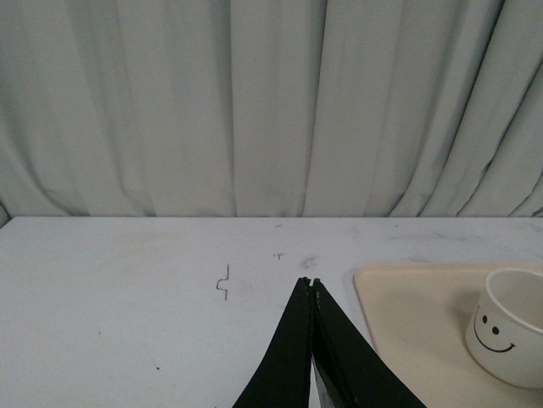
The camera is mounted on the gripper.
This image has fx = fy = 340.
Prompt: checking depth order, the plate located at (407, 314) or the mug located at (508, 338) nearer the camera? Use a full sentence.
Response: Between the plate located at (407, 314) and the mug located at (508, 338), the one more in the foreground is the mug.

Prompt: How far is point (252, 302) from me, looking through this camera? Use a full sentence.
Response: The camera is separated from point (252, 302) by 0.441 m.

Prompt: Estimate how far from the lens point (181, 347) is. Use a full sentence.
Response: The picture puts point (181, 347) at a depth of 0.378 m.

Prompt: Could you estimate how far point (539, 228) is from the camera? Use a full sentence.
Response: In this image, the depth of point (539, 228) is roughly 0.613 m.

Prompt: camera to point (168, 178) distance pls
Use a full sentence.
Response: From the viewpoint of this photo, point (168, 178) is 0.554 m away.

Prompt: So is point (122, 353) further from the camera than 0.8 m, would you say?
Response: No

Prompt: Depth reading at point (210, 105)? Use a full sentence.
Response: The scene depth at point (210, 105) is 0.486 m.

